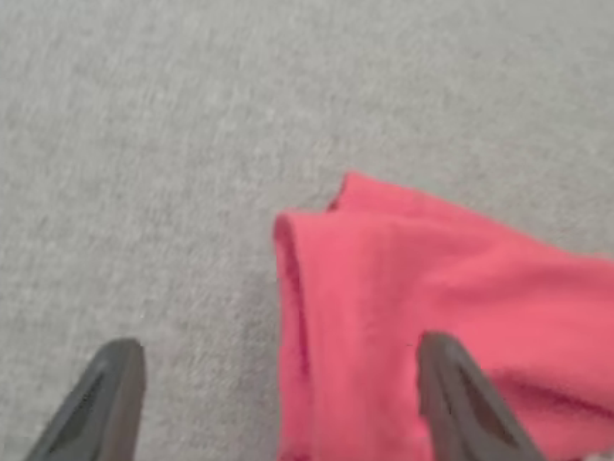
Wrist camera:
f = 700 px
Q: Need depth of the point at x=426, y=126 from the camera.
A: It's roughly 19.2 cm from the lens.
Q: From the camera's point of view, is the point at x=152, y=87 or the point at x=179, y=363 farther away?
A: I'd go with the point at x=152, y=87.
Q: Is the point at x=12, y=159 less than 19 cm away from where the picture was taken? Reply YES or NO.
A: YES
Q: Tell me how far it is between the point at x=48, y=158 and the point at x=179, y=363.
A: Close to 5.7 cm.
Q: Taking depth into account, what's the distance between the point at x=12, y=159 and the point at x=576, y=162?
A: Approximately 14.8 cm.
